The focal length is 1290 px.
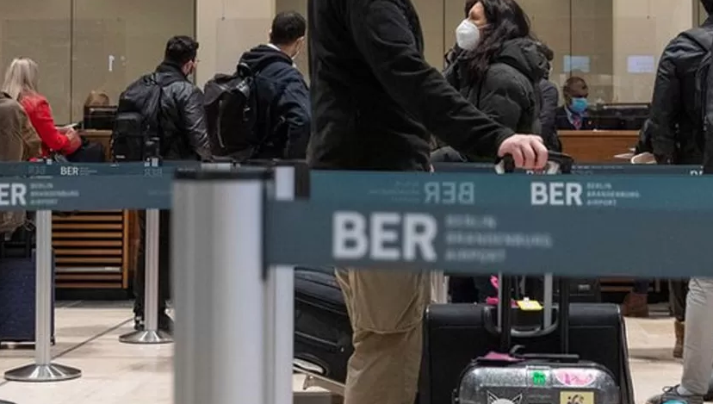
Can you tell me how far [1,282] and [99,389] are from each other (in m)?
1.57

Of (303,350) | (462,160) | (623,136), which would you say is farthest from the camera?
(623,136)

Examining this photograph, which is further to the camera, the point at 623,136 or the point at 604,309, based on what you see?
the point at 623,136

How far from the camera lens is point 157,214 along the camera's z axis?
7.25 metres

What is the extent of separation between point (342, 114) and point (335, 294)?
179 cm

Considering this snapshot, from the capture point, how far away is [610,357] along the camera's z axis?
9.33ft

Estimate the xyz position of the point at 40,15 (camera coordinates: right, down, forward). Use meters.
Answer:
(-2.84, -1.67, 11.59)

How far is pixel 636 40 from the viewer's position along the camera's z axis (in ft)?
34.7

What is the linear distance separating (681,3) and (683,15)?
95 millimetres

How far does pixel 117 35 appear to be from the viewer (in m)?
11.5

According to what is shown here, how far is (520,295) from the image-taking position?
3.35m

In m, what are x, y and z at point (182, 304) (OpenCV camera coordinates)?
(-0.18, 0.11, 1.35)

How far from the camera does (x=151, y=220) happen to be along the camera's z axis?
23.9 feet

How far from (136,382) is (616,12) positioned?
6095mm

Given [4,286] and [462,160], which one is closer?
[462,160]

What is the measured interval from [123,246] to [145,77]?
6.52 feet

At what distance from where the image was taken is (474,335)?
2.85 m

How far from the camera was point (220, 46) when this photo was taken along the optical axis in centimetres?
1033

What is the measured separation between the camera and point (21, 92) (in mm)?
7706

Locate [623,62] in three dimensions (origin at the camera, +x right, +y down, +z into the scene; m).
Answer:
(2.19, -1.15, 10.62)

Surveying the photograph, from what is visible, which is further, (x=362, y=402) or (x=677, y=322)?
(x=677, y=322)

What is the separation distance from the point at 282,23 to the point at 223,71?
4.44 meters

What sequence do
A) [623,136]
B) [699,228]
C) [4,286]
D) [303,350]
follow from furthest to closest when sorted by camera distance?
[623,136]
[4,286]
[303,350]
[699,228]
